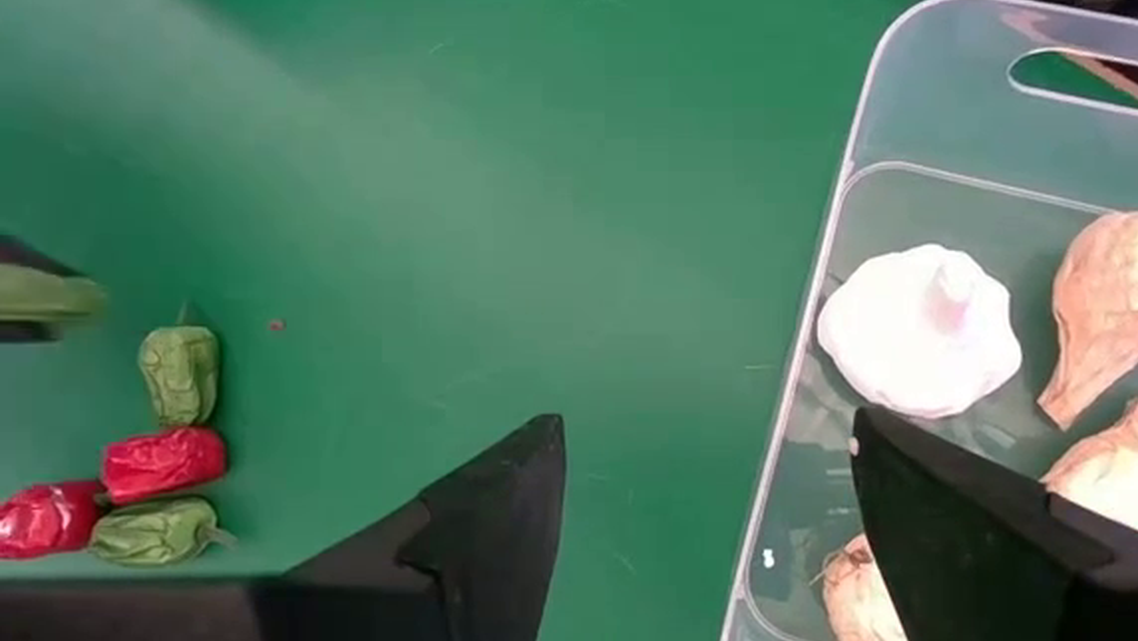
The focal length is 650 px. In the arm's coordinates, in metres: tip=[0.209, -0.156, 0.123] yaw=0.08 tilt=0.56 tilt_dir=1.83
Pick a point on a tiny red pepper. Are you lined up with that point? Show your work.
Tiny red pepper: at (170, 460)
Going straight down, the gripper lands at: (704, 452)
Error right in the picture ≈ -0.185 m
Error up in the picture ≈ -0.003 m
Picture right, in the arm's axes = (cos(yaw), sin(yaw)) = (cos(0.08), sin(0.08)) = (0.997, 0.080)
Picture up, in the arm's axes = (-sin(yaw), cos(yaw)) = (-0.080, 0.997)
Move = error right * picture right + error up * picture up = -0.185 * (0.997, 0.080) + (-0.003) * (-0.080, 0.997) = (-0.184, -0.018) m
Goal = tip + move = (0.209, -0.156) + (-0.184, -0.018) = (0.025, -0.174) m
Length of the move = sqrt((-0.184)^2 + (-0.018)^2) = 0.185 m
Lined up (within 0.02 m)? 0.185 >= 0.02, so no
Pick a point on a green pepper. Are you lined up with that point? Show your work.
Green pepper: at (156, 534)
Going straight down, the gripper lands at: (704, 452)
Error right in the picture ≈ -0.187 m
Error up in the picture ≈ -0.028 m
Picture right, in the arm's axes = (cos(yaw), sin(yaw)) = (cos(0.08), sin(0.08)) = (0.997, 0.080)
Picture up, in the arm's axes = (-sin(yaw), cos(yaw)) = (-0.080, 0.997)
Move = error right * picture right + error up * picture up = -0.187 * (0.997, 0.080) + (-0.028) * (-0.080, 0.997) = (-0.184, -0.043) m
Goal = tip + move = (0.209, -0.156) + (-0.184, -0.043) = (0.025, -0.199) m
Length of the move = sqrt((-0.184)^2 + (-0.043)^2) = 0.189 m
Lined up (within 0.02 m)? 0.189 >= 0.02, so no
